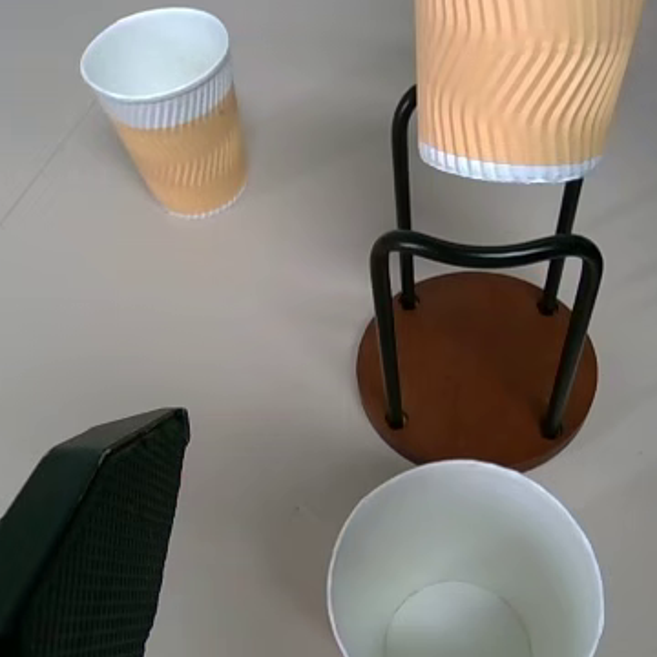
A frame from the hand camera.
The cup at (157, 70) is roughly 6.2 cm across.
